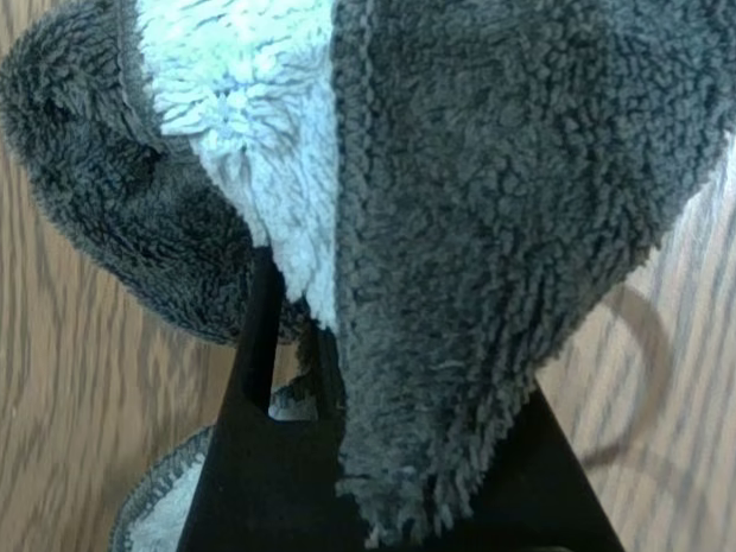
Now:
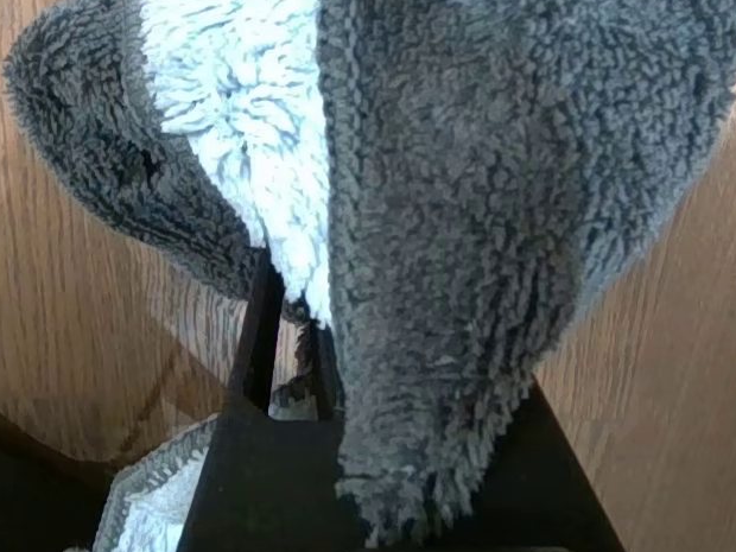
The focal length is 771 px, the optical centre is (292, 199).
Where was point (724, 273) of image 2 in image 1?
out of view
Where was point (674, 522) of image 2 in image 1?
out of view
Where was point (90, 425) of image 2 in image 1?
out of view
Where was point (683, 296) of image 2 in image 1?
out of view
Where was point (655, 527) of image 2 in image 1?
out of view
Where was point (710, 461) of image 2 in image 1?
out of view
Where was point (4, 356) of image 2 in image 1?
out of view
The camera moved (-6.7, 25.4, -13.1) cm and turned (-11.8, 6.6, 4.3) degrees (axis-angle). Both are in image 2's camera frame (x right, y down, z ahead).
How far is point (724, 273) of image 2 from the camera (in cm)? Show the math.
Match in image 1: out of view, so can't triangulate
Estimated depth ≈ 47.6 cm
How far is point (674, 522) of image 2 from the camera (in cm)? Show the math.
Match in image 1: out of view, so can't triangulate
Estimated depth ≈ 55.6 cm
